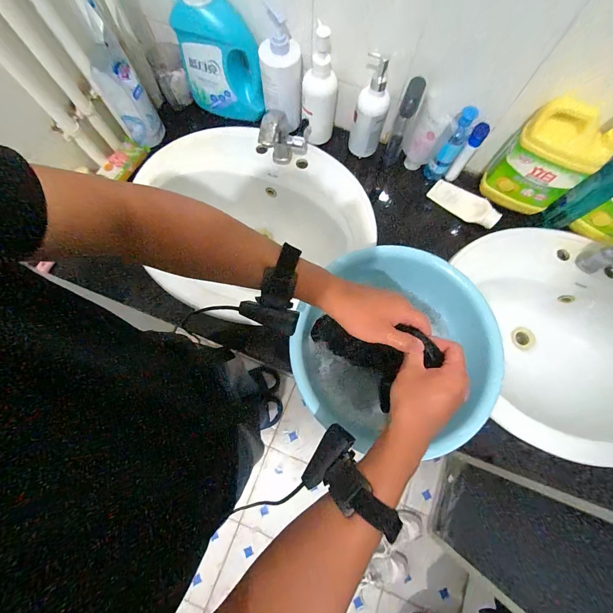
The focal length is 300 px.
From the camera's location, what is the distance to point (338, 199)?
687 mm

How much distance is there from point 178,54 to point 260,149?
0.896ft

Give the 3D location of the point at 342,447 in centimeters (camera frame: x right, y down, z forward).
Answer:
(4.0, 15.5, 33.2)

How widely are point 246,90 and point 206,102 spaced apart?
108 mm

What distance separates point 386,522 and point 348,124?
2.530 feet

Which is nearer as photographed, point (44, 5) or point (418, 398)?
point (418, 398)

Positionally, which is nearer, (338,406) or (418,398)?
(418,398)

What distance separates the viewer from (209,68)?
24.66 inches

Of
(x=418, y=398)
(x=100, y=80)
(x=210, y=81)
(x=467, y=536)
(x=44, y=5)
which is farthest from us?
(x=467, y=536)

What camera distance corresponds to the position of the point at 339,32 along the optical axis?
1.817 ft

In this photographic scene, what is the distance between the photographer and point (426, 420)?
0.985 ft

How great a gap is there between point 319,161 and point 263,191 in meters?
0.15

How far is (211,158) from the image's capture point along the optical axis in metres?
0.70

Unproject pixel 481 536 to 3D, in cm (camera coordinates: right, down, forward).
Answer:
(56.9, 74.8, 97.9)

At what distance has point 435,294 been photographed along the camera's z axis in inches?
20.31

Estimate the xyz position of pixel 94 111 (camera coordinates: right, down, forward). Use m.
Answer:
(-0.431, -0.397, 0.611)

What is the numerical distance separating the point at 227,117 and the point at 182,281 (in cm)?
44.4

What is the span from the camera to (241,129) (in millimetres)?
705

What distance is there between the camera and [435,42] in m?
0.52

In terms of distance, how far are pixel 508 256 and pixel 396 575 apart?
1.22 m

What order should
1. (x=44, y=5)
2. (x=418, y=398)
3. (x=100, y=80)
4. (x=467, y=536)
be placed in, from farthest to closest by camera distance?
(x=467, y=536)
(x=100, y=80)
(x=44, y=5)
(x=418, y=398)

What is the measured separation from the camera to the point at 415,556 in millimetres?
1177

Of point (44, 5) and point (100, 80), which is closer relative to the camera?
point (44, 5)
